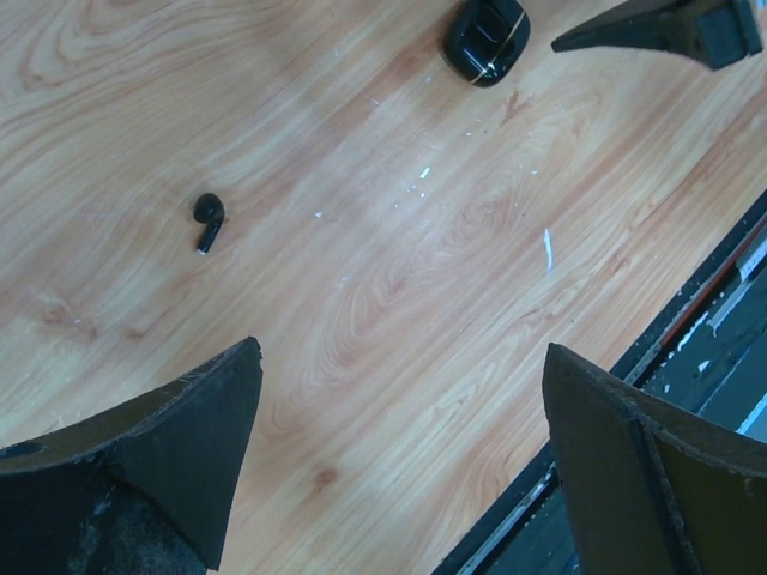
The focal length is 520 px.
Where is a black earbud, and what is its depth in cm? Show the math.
Location: (206, 218)
Endpoints: (209, 193), (209, 250)
Size in the image = 250 - 193 = 57 px
True size: about 3.0 cm
Depth = focal length * true size / size in the image = 520 * 3.0 / 57 = 27.4 cm
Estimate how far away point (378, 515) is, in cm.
34.2
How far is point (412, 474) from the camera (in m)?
0.347
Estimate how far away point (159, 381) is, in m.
0.278
